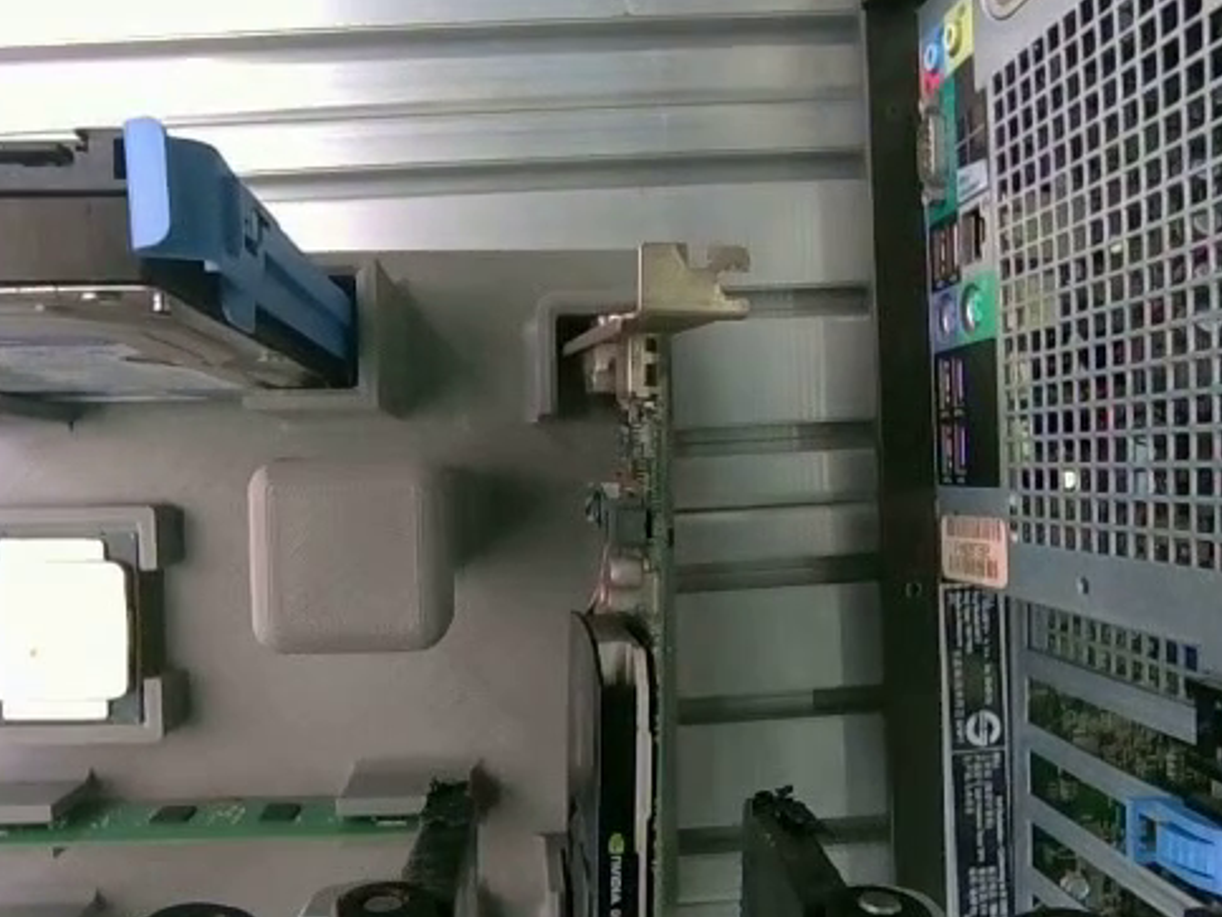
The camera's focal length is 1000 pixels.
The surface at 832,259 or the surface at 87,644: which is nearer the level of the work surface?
the surface at 832,259
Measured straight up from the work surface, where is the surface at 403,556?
15 cm
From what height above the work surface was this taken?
29 cm
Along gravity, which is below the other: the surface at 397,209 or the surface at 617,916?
the surface at 397,209
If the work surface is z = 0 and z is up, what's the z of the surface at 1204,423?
13 cm
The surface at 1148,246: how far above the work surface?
11 cm
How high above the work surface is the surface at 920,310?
2 cm
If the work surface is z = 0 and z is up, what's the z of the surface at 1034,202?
7 cm
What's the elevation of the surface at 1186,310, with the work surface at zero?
12 cm
